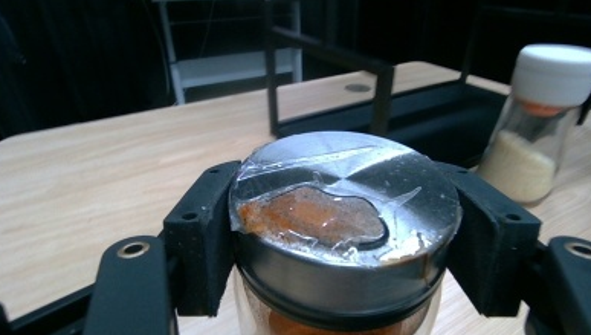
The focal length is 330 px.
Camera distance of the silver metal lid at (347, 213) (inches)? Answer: 3 inches
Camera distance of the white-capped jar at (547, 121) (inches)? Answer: 9 inches
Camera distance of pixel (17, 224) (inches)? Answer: 10 inches
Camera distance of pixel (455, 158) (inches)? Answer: 12 inches
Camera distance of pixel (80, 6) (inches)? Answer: 59 inches
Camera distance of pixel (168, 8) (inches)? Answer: 58 inches
